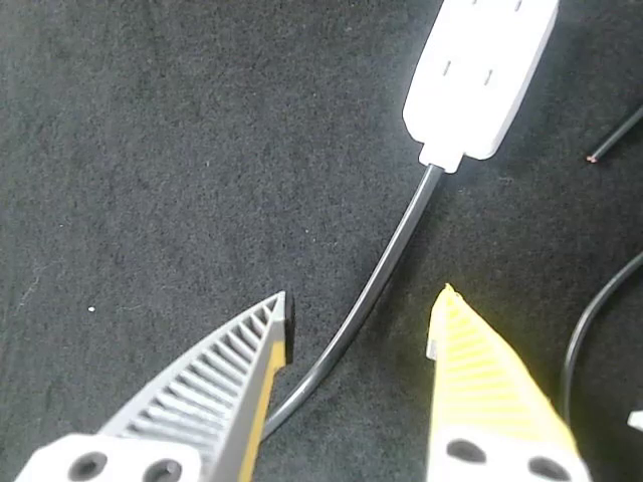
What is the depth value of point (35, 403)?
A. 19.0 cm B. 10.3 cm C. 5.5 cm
A
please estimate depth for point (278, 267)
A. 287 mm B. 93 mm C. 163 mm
C
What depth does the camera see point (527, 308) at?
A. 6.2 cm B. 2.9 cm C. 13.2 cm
C
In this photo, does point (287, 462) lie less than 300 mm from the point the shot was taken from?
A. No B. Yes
B
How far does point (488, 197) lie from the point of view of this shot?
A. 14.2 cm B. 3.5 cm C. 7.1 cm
A
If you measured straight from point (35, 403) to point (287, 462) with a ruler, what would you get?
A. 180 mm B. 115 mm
B
